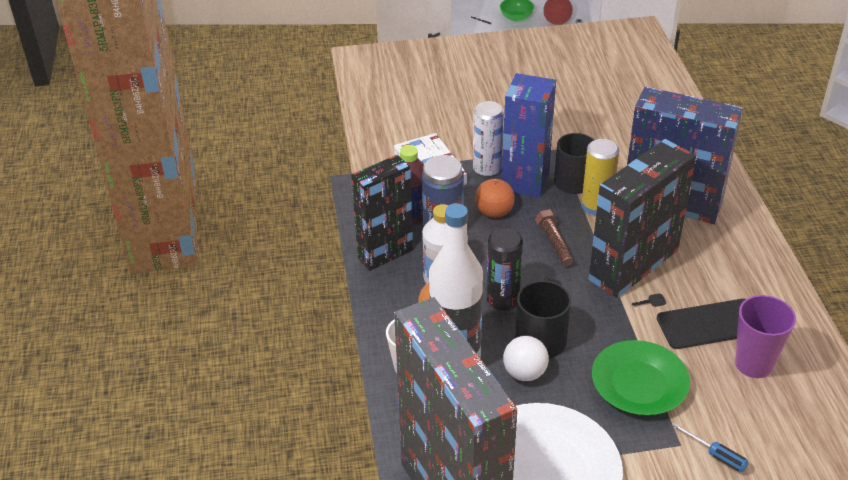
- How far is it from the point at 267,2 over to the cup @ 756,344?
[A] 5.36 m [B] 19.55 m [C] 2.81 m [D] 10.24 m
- [C]
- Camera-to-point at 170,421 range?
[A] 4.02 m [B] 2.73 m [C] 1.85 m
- [B]
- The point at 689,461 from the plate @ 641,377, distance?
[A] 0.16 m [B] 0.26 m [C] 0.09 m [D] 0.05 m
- [A]
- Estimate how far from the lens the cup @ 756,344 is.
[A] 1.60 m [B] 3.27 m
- [A]
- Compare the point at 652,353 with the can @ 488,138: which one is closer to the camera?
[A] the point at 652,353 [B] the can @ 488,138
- [A]
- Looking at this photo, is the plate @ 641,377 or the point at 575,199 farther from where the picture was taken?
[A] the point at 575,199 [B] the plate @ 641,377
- [A]
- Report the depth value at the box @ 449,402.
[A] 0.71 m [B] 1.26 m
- [B]
